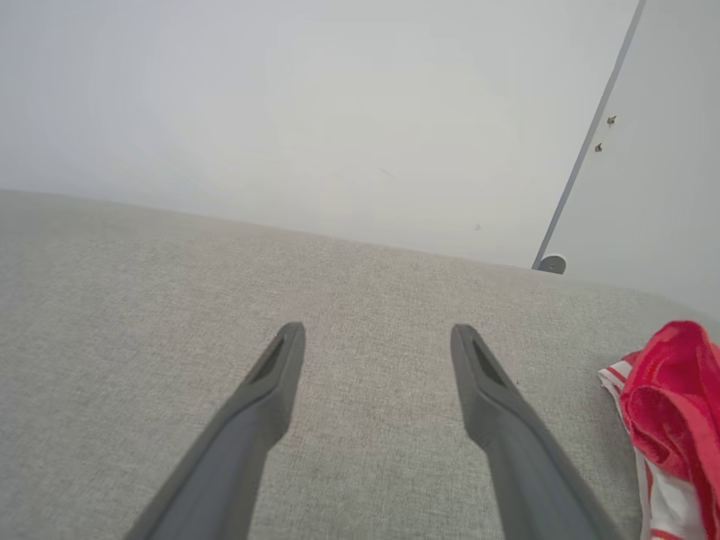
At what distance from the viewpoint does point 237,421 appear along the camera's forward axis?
72 mm

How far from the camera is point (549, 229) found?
0.58 metres

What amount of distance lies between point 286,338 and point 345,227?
0.52 meters

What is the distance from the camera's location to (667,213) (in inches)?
22.38

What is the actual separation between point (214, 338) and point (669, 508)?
0.27 meters

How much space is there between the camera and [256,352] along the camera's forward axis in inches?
9.69

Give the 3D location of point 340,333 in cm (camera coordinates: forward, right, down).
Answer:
(26.8, -1.4, 4.6)

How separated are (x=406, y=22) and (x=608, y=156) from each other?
35.9 centimetres

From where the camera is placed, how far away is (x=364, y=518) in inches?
6.83

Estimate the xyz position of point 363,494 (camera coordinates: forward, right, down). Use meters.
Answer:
(0.182, 0.002, 0.111)

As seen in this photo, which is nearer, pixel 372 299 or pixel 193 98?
pixel 372 299

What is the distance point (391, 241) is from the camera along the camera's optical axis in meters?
0.61

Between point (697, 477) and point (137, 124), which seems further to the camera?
point (137, 124)

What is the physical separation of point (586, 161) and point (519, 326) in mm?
392

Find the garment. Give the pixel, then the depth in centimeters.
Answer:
[718,443], 16.4 centimeters

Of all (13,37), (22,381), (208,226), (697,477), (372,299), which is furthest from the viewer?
(13,37)

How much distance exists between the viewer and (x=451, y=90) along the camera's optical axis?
0.47 metres

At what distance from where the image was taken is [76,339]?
24.3 cm
